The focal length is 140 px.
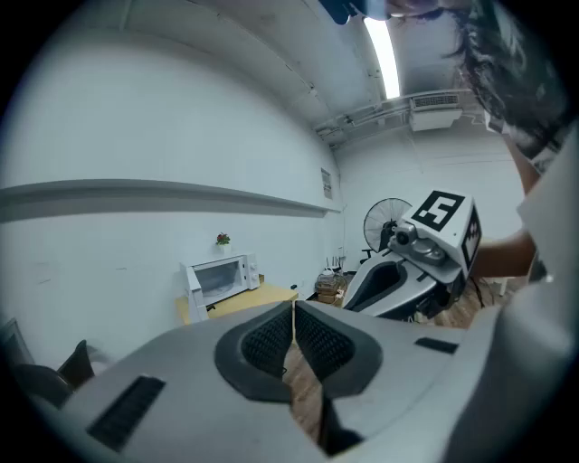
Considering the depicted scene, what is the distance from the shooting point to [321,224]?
246.2cm

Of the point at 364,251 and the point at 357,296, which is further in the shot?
the point at 364,251

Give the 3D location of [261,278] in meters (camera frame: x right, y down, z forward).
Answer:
(-0.228, 0.376, 1.034)

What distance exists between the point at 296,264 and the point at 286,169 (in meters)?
1.231

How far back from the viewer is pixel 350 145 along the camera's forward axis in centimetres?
287.8

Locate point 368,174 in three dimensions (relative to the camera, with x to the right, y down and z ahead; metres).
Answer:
(1.735, -1.263, 2.673)

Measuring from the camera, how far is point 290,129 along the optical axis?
1.769 m

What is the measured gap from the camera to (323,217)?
2.533 meters

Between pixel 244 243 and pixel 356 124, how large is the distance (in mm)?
3020

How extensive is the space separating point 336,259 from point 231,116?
8.901ft

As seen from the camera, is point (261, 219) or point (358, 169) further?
point (358, 169)

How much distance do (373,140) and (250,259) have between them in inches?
140.02

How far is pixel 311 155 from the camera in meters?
2.165

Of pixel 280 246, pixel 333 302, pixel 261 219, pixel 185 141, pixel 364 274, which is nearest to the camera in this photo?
pixel 364 274

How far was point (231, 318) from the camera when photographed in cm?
7.0

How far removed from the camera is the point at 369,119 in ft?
6.602

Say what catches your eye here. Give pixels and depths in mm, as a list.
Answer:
- microwave (221, 276): 982 mm

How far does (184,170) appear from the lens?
729mm
